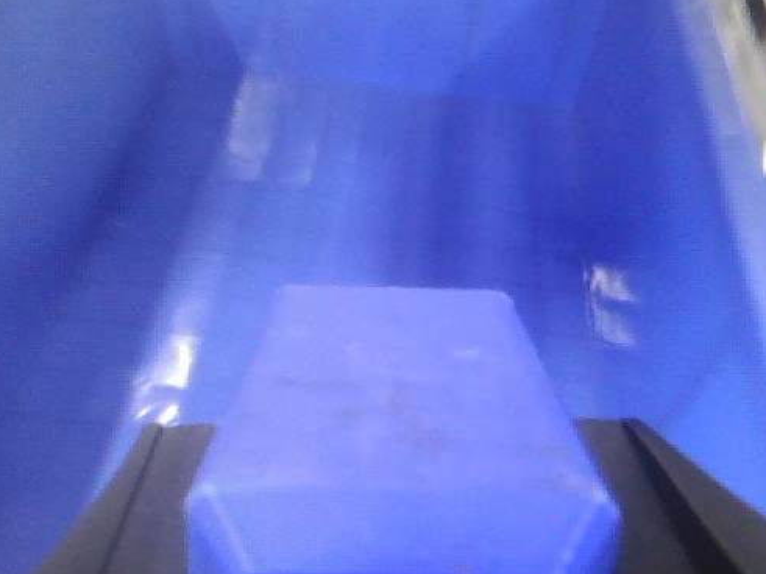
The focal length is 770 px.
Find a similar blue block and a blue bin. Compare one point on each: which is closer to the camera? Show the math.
Similar blue block: at (400, 499), depth ≈ 7.0 cm
Blue bin: at (164, 119), depth ≈ 55.6 cm
Depths: 7.0 < 55.6
Answer: similar blue block
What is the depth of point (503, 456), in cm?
7.6
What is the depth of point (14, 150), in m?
0.388
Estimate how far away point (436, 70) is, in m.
0.583
